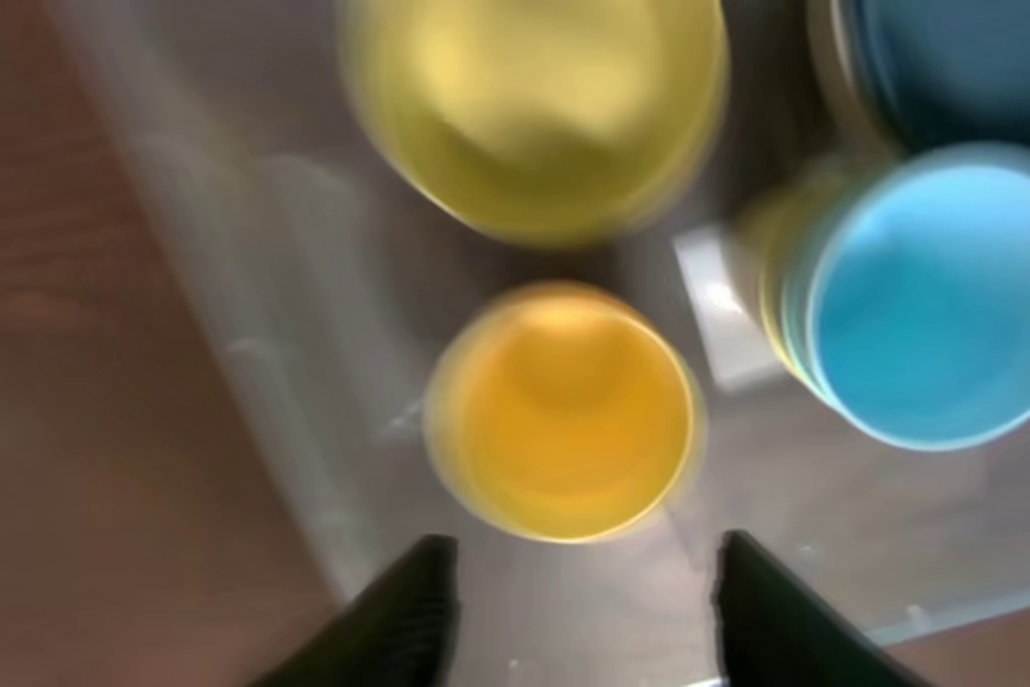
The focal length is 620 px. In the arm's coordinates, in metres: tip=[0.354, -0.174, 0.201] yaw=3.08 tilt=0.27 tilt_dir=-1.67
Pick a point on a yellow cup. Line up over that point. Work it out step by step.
Yellow cup: at (563, 401)
Going straight down, the gripper lands at: (564, 336)
Offset right in the image ≈ 0.000 m
Offset up in the image ≈ -0.031 m
Image right, in the arm's axes = (cos(yaw), sin(yaw)) = (cos(3.08), sin(3.08)) = (-0.998, 0.062)
Image up, in the arm's axes = (-sin(yaw), cos(yaw)) = (-0.062, -0.998)
Move = offset right × image right + offset up × image up = 0.000 × (-0.998, 0.062) + (-0.031) × (-0.062, -0.998) = (0.002, 0.031) m
New position = tip + move = (0.354, -0.174) + (0.002, 0.031) = (0.356, -0.143) m
Length of the move = √(0.002² + 0.031²) = 0.031 m
Lined up already (within 0.02 m)? 0.031 ≥ 0.02, so no
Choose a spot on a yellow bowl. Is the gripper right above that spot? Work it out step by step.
Yellow bowl: at (538, 104)
Going straight down, the gripper lands at: (564, 336)
Offset right in the image ≈ -0.012 m
Offset up in the image ≈ 0.101 m
Image right, in the arm's axes = (cos(yaw), sin(yaw)) = (cos(3.08), sin(3.08)) = (-0.998, 0.062)
Image up, in the arm's axes = (-sin(yaw), cos(yaw)) = (-0.062, -0.998)
Move = offset right × image right + offset up × image up = -0.012 × (-0.998, 0.062) + 0.101 × (-0.062, -0.998) = (0.006, -0.102) m
New position = tip + move = (0.354, -0.174) + (0.006, -0.102) = (0.360, -0.276) m
Length of the move = √(0.006² + (-0.102)²) = 0.102 m
Lined up (within 0.02 m)? 0.102 ≥ 0.02, so no
